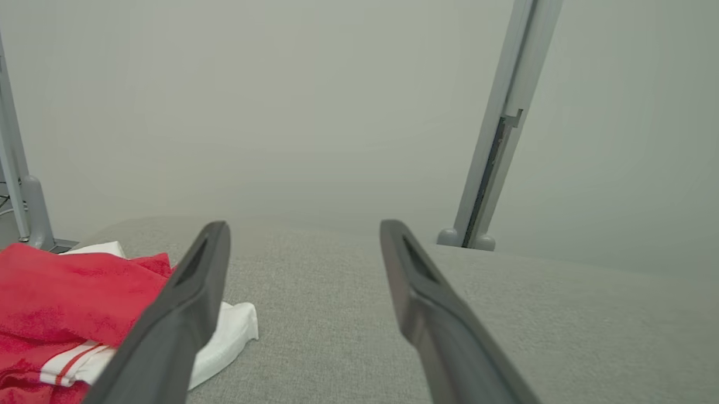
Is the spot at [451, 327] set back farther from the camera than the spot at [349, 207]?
nope
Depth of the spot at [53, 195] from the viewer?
82.5 centimetres or so.
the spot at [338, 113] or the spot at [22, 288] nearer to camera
It's the spot at [22, 288].
